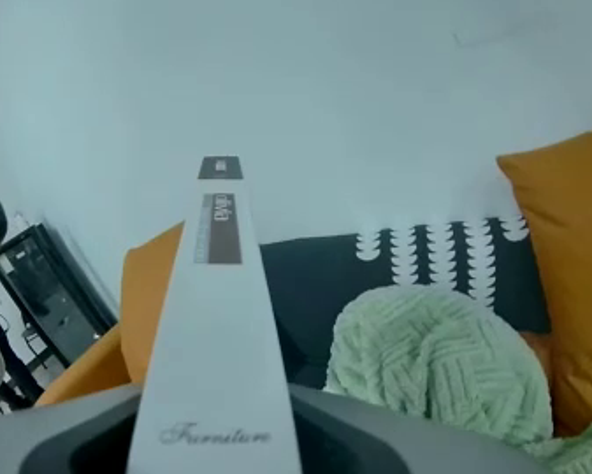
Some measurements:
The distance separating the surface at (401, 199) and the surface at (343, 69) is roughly 21.9 centimeters.
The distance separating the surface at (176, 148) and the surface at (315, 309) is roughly 46.8 centimeters.
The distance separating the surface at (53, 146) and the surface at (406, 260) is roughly 120.8 centimeters.
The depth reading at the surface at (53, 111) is 63.7 centimeters.
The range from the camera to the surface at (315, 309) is 51.4 centimeters.
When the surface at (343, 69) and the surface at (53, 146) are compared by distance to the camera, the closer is the surface at (343, 69).
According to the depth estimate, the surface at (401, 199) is 44.0 centimeters from the camera.
